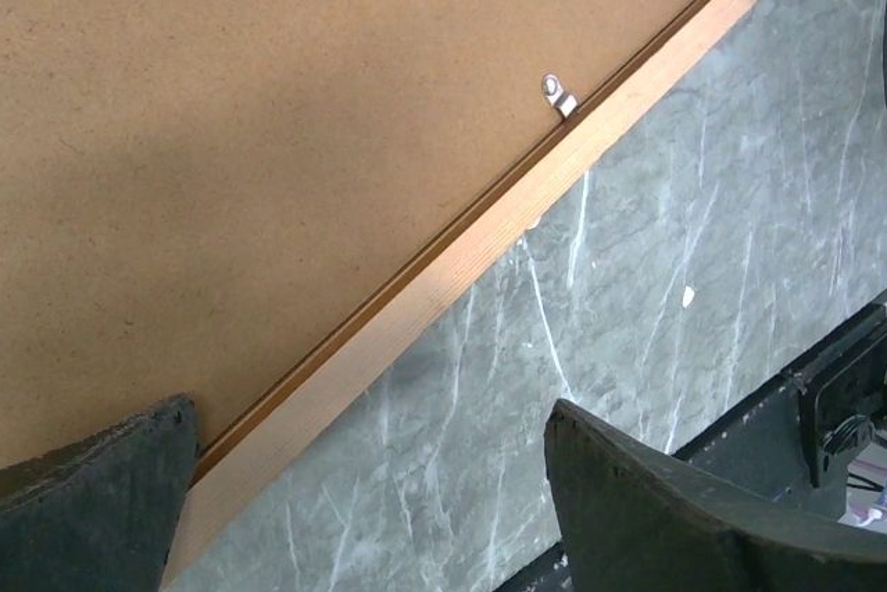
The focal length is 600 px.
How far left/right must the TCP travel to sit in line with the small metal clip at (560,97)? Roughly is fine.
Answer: About 6 cm right.
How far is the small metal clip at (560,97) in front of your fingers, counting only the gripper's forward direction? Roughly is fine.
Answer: Around 11 cm to go.
